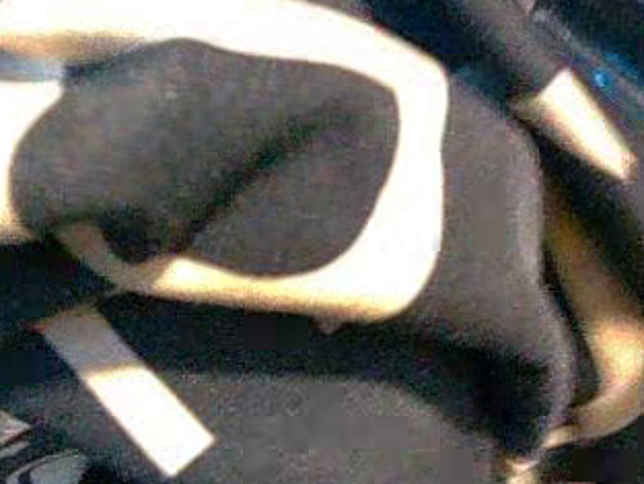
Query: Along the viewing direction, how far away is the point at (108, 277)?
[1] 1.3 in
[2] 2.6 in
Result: [2]
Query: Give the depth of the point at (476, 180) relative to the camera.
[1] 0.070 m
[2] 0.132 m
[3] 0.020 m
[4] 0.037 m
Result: [1]
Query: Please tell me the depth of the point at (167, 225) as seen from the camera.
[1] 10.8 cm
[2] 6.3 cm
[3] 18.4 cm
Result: [2]
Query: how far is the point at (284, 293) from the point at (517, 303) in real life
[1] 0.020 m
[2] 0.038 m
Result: [1]
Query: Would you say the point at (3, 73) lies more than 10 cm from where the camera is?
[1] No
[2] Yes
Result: [1]
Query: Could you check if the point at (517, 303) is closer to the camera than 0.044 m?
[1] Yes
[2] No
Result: [2]
